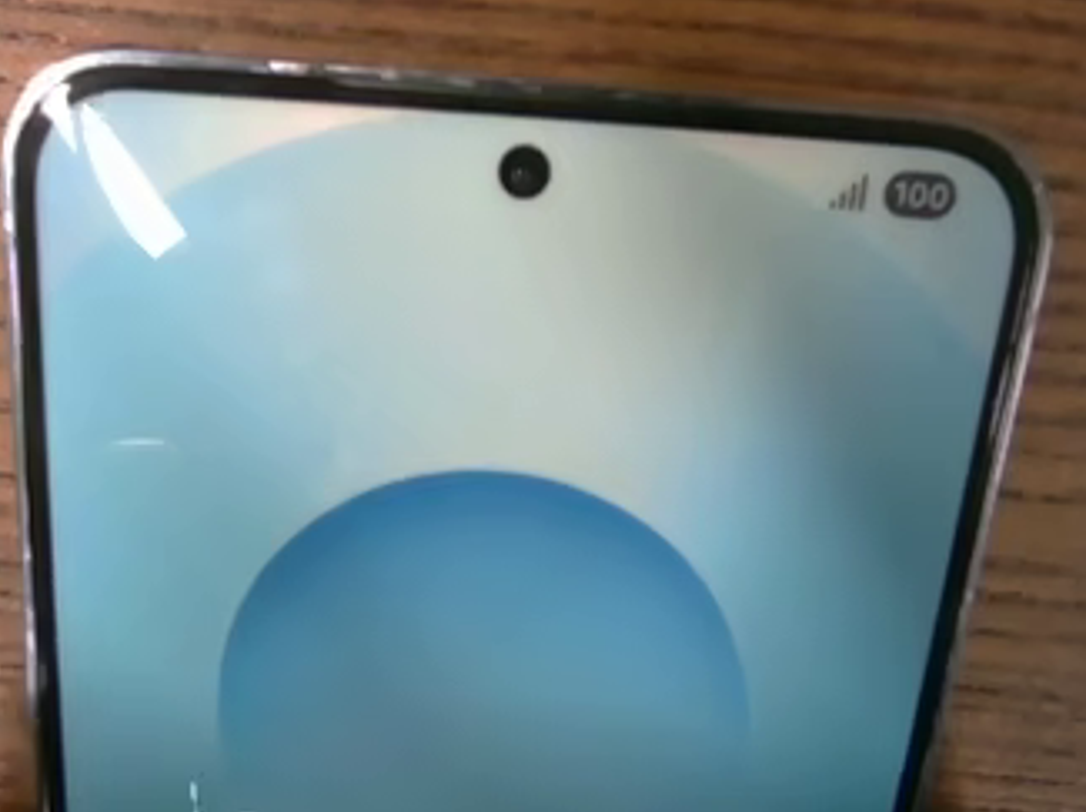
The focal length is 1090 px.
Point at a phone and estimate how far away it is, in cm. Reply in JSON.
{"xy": [519, 365], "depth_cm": 8.0}
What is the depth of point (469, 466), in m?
0.082
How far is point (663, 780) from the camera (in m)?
0.091
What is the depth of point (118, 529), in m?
0.085
